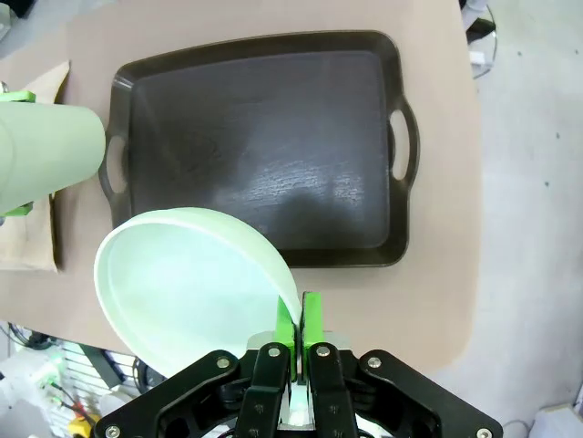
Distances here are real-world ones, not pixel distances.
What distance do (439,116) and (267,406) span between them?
0.401 m

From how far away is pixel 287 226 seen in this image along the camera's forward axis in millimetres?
414

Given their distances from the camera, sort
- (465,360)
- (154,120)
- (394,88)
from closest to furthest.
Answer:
(394,88) < (154,120) < (465,360)

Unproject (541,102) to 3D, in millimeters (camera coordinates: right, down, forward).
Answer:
(1127, -549, 1125)

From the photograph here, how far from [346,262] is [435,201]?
0.452 feet

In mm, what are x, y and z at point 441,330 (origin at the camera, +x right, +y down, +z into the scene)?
(205, 147, 410)

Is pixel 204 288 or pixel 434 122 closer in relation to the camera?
pixel 204 288

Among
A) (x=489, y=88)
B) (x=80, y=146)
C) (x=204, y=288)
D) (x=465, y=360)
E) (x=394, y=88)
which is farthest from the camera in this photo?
(x=465, y=360)

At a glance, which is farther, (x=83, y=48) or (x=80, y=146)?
(x=83, y=48)

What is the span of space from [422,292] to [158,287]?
35.0 cm

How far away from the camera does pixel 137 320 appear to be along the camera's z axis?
15.8cm

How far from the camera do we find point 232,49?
0.382 meters

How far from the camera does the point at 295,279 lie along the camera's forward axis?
0.424m

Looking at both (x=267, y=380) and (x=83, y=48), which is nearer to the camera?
(x=267, y=380)

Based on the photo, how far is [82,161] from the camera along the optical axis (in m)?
0.215

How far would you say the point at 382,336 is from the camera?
0.420 m

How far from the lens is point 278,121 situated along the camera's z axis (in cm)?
39.9

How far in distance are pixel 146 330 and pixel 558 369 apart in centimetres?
201.0

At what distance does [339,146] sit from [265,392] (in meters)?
0.345

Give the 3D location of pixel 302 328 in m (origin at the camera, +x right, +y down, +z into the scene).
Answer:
(0.004, 0.041, 0.126)

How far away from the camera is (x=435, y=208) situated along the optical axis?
39.3 cm

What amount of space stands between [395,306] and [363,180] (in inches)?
6.69

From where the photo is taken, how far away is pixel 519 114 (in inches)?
45.43
